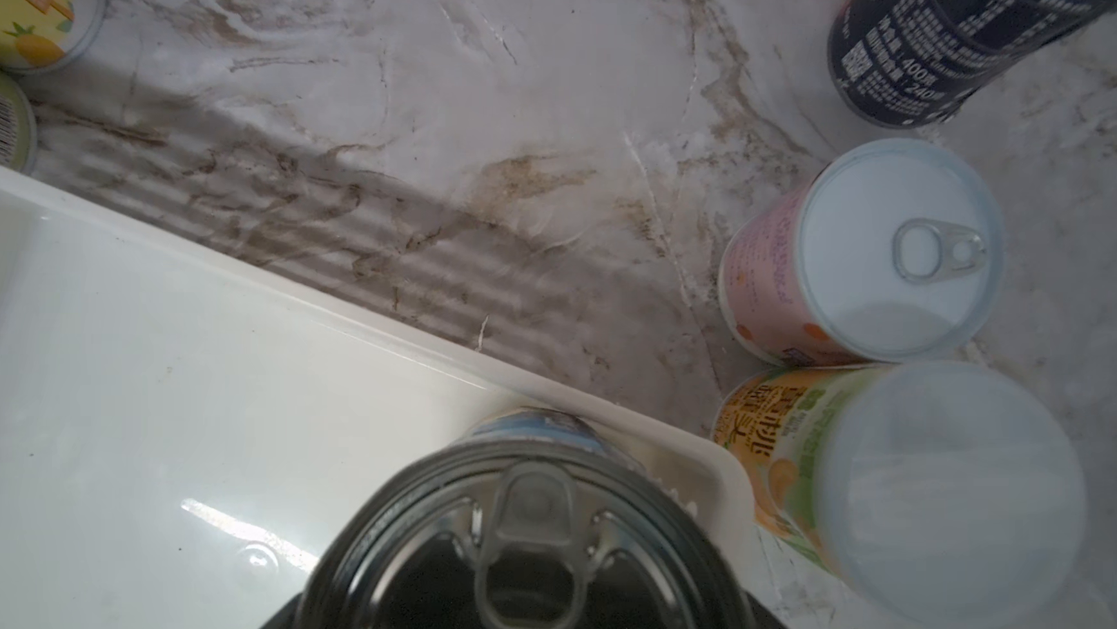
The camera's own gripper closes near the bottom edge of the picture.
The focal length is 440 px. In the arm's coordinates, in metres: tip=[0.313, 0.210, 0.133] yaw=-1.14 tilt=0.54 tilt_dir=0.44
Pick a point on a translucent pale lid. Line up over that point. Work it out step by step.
Translucent pale lid: pixel (949, 508)
Going straight down, the gripper lands at: (530, 499)
Error right in the picture ≈ 0.123 m
Error up in the picture ≈ 0.015 m, after correcting for the viewing angle (in raw pixels, the point is below the landing spot)
Picture right, in the arm's axes = (cos(yaw), sin(yaw)) = (cos(-1.14), sin(-1.14)) = (0.418, -0.909)
Picture up, in the arm's axes = (-sin(yaw), cos(yaw)) = (0.909, 0.418)
Move = error right · picture right + error up · picture up = 0.123 · (0.418, -0.909) + 0.015 · (0.909, 0.418) = (0.065, -0.106) m
New position = tip + move = (0.313, 0.210) + (0.065, -0.106) = (0.378, 0.104) m
Length of the move = √(0.065² + (-0.106)²) = 0.124 m
Lined up already (within 0.02 m)? 0.124 ≥ 0.02, so no
